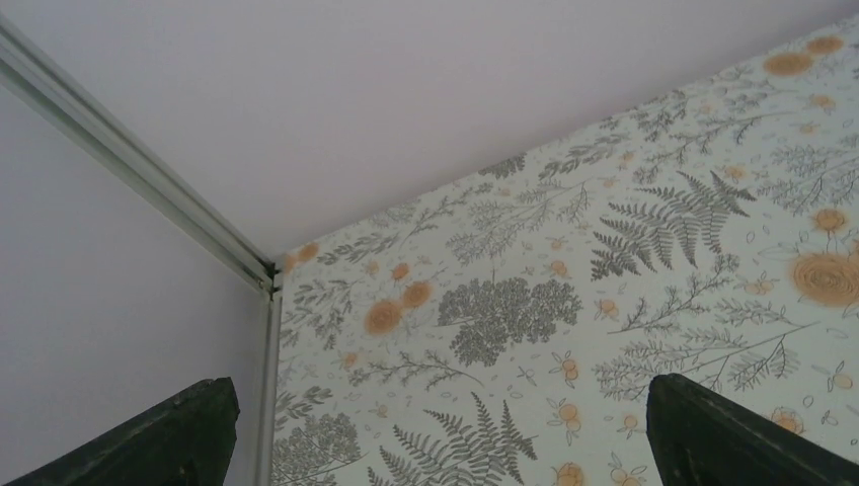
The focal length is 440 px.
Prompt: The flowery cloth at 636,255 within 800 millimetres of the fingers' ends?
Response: yes

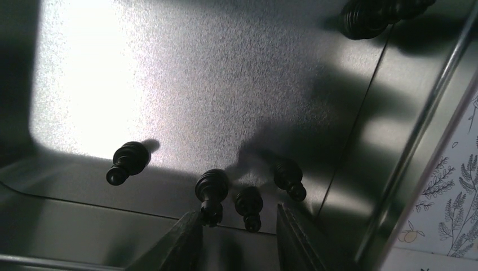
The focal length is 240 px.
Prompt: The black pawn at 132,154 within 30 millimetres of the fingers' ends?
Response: no

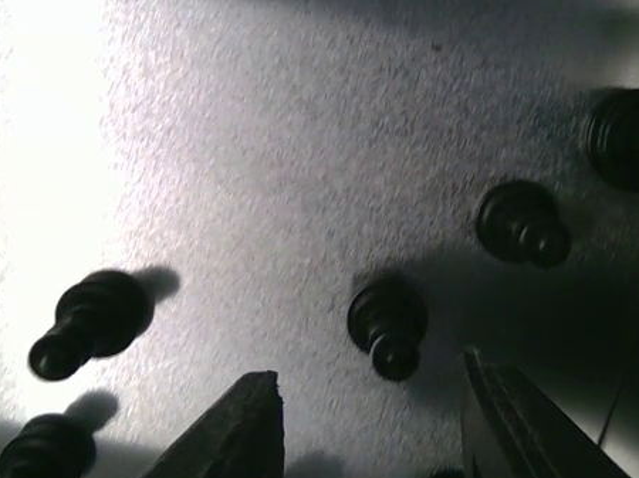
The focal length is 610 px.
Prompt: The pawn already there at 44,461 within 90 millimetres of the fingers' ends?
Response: yes

